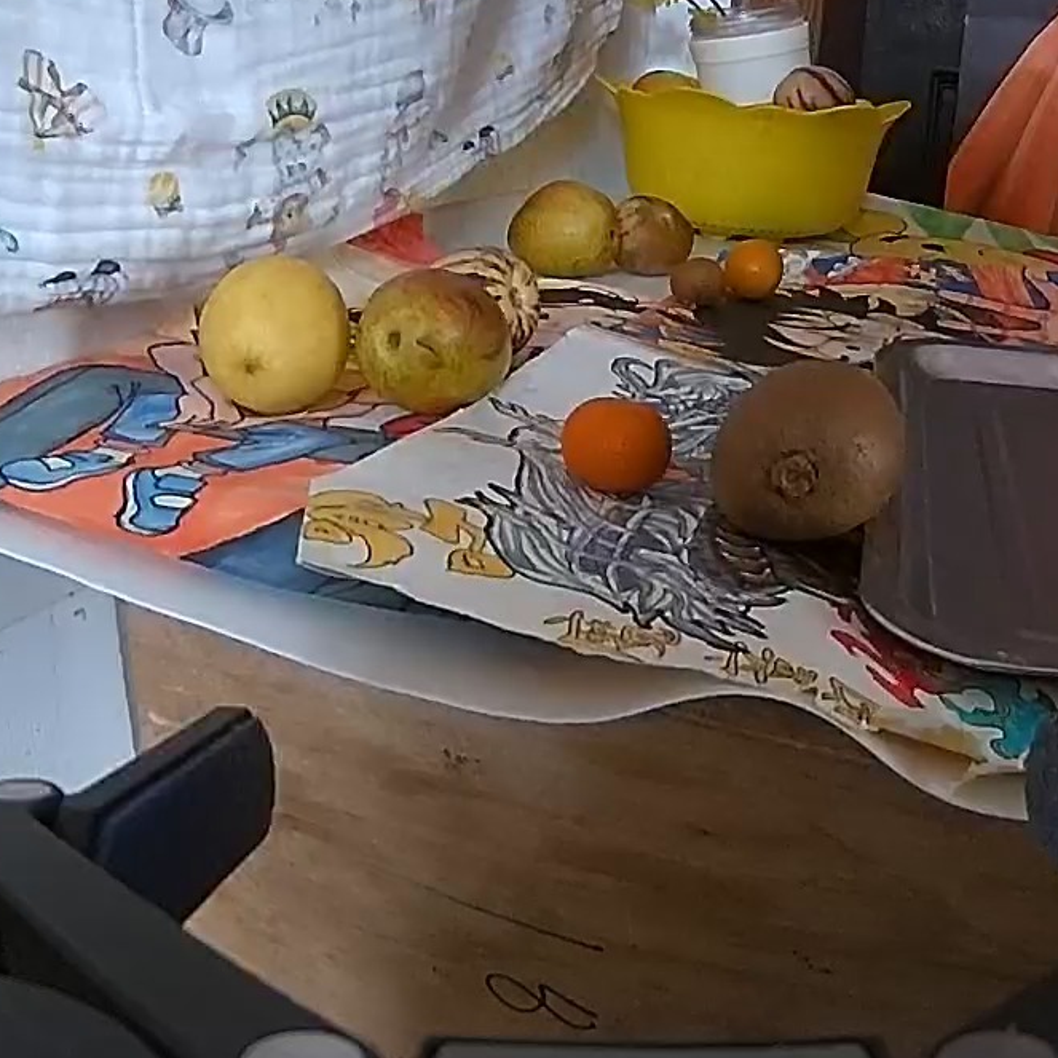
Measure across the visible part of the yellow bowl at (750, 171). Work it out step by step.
Actual size ≈ 16.1 cm
Edge pixels: (626, 156), (869, 172)
Size in the image = sqrt((869 - 626)^2 + (172 - 156)^2) = 244 px
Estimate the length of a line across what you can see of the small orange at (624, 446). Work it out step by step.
Actual size ≈ 3.2 cm
Edge pixels: (562, 446), (671, 446)
Size in the image = 671 - 562 = 109 px
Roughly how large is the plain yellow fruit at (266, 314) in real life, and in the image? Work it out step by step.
Actual size ≈ 5.3 cm
Edge pixels: (247, 262), (301, 409)
Size in the image = sqrt((301 - 247)^2 + (409 - 262)^2) = 157 px
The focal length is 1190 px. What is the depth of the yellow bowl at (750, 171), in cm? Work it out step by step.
Depth = focal length * actual size / size in the image = 1190 * 16.1 / 244 = 78.5 cm
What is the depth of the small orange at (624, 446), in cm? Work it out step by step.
Depth = focal length * actual size / size in the image = 1190 * 3.2 / 109 = 34.9 cm
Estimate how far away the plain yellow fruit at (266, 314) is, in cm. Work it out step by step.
Depth = focal length * actual size / size in the image = 1190 * 5.3 / 157 = 40.2 cm
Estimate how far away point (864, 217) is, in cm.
87.9
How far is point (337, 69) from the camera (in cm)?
47.6
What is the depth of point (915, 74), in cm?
107.3
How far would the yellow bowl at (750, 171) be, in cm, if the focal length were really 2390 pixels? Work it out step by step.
Depth = focal length * actual size / size in the image = 2390 * 16.1 / 244 = 157.7 cm
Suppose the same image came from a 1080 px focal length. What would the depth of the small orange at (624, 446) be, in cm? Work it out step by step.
Depth = focal length * actual size / size in the image = 1080 * 3.2 / 109 = 31.7 cm
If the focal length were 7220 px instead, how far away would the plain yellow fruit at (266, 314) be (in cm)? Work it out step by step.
Depth = focal length * actual size / size in the image = 7220 * 5.3 / 157 = 243.7 cm
